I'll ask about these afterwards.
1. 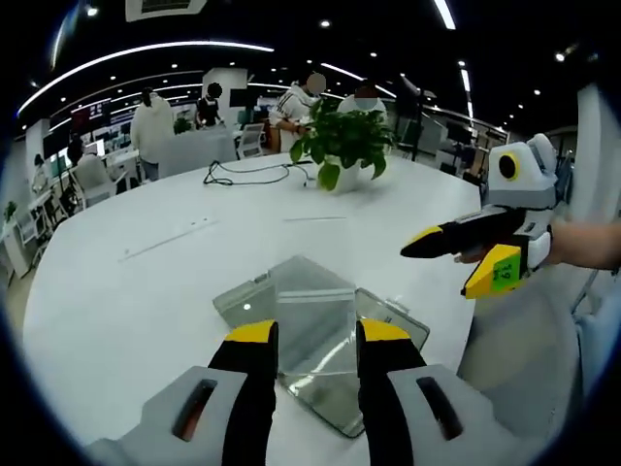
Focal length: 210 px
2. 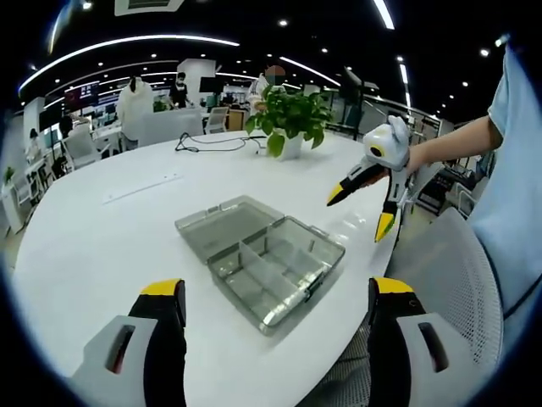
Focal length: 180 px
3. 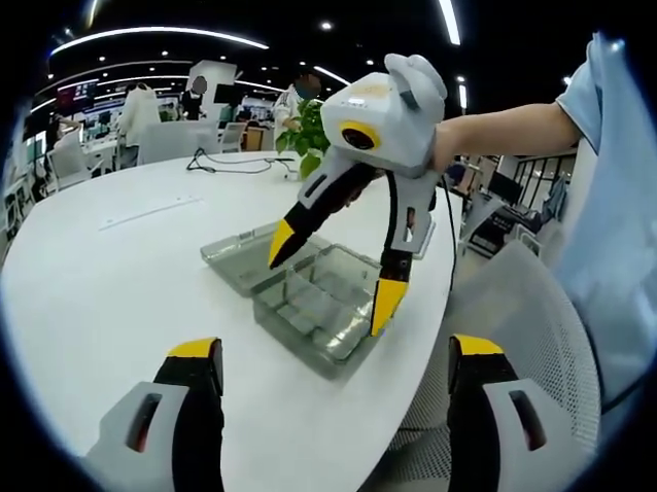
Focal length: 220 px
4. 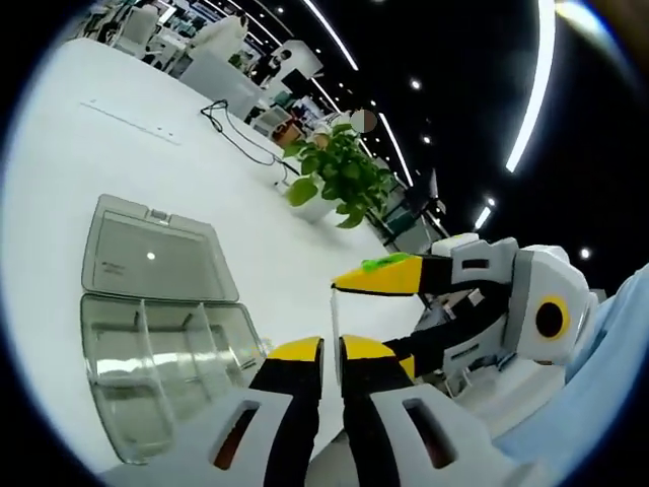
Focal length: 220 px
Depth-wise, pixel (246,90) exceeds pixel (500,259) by 29.2 inches.
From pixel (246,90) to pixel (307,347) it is 47.8 inches.
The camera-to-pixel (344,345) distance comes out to 3.7 inches.
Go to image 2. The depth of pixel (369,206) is 18.4 inches.
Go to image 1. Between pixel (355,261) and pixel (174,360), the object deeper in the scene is pixel (355,261).
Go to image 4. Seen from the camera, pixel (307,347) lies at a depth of 3.6 inches.
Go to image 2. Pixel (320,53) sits 132.1 inches from the camera.
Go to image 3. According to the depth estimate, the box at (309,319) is 9.7 inches from the camera.
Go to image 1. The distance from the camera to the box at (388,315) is 9.4 inches.
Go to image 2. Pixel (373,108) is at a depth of 167.6 inches.
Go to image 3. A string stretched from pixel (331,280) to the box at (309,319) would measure 3.3 inches.
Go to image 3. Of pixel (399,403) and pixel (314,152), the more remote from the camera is pixel (314,152).
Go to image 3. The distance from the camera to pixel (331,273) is 13.1 inches.
